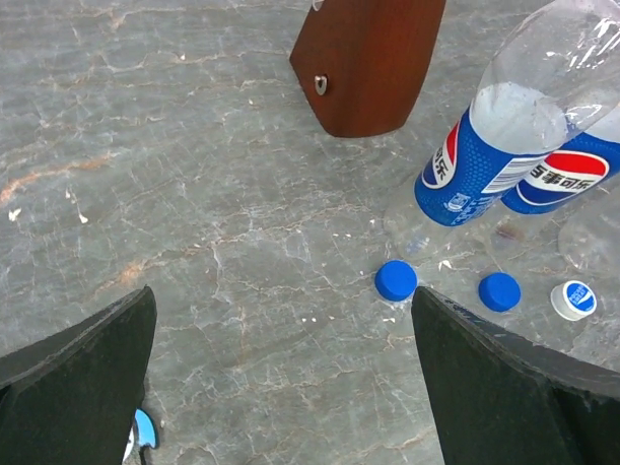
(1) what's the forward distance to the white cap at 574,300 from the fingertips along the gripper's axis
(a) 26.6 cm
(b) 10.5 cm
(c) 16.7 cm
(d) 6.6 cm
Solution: b
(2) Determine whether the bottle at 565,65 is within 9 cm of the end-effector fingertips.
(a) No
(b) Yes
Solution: a
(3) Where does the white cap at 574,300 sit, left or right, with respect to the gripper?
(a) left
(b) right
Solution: b
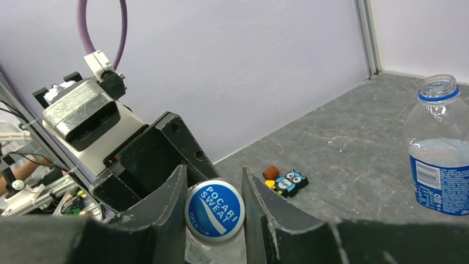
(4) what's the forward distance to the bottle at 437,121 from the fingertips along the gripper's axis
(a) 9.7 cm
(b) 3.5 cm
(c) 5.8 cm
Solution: a
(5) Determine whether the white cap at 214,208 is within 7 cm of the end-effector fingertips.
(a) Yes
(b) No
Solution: a
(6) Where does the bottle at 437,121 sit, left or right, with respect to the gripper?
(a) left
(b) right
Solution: b
